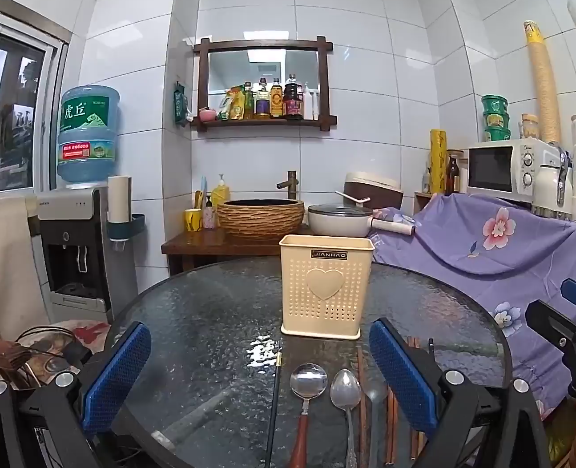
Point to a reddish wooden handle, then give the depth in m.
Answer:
(304, 415), 0.254 m

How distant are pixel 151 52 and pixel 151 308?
1.10 metres

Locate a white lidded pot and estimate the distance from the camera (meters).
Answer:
(338, 220), 1.053 meters

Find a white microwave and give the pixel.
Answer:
(506,166)

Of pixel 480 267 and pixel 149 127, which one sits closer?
pixel 480 267

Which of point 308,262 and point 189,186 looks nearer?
point 308,262

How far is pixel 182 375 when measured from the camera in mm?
314

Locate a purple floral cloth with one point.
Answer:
[506, 246]

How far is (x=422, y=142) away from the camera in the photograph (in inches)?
57.25

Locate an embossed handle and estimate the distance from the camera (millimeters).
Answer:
(348,415), 255 millimeters

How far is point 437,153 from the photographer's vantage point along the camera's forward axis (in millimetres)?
1285

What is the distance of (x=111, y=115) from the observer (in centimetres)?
83.9

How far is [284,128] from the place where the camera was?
1.41 meters

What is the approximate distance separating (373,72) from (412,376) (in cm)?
169.5

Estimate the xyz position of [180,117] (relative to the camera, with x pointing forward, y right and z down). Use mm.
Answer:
(1092, -476, -535)

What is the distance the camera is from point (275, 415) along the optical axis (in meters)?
0.26

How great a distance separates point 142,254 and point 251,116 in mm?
860

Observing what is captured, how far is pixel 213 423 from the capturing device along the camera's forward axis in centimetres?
23.8

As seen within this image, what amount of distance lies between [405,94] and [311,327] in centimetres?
154.5

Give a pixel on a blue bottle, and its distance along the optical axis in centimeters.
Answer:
[88, 135], 75.9 centimeters

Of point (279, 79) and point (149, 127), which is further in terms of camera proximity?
point (279, 79)

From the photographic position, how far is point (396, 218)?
106.0 centimetres

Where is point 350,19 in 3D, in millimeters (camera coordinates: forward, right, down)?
(1278, 427, -1325)
